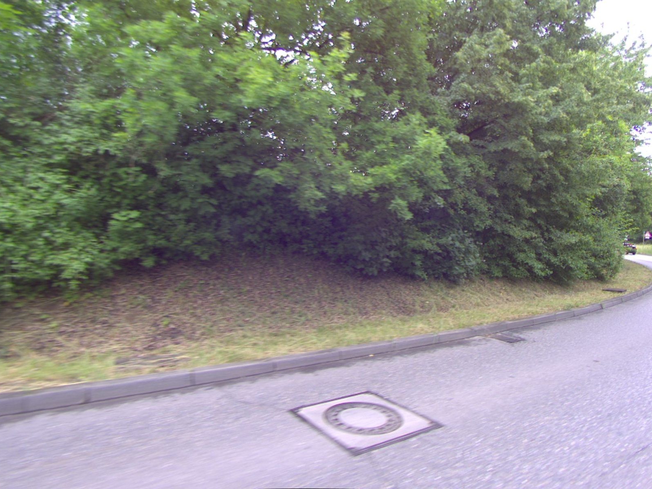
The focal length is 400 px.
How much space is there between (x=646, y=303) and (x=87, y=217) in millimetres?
13601

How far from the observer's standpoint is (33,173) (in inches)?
221

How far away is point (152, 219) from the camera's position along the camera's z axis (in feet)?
22.2

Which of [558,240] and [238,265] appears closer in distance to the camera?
[238,265]

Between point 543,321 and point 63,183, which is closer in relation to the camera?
point 63,183

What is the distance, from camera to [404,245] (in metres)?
9.18

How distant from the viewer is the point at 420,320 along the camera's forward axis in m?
7.37

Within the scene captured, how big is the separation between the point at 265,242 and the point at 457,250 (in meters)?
5.05

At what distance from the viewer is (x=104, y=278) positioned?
618 centimetres

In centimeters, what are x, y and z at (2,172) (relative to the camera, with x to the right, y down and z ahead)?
(-454, -98, 546)

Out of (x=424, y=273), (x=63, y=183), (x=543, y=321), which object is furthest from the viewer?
(x=424, y=273)

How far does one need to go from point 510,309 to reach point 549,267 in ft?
21.3

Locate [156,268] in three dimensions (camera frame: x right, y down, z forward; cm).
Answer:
(-291, 40, 678)

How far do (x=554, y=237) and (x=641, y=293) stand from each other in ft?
14.4

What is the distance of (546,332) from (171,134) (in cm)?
693

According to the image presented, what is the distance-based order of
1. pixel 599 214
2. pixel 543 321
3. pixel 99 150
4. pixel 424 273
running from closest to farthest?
pixel 99 150 → pixel 543 321 → pixel 424 273 → pixel 599 214

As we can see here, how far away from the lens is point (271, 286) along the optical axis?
751cm

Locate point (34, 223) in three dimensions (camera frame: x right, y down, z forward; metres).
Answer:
(-4.11, -0.28, 5.50)

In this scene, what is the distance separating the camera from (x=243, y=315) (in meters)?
6.49

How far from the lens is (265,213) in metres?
8.16

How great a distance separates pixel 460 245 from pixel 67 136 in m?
8.09

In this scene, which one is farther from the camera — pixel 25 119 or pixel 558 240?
pixel 558 240

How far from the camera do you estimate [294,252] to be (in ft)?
28.4
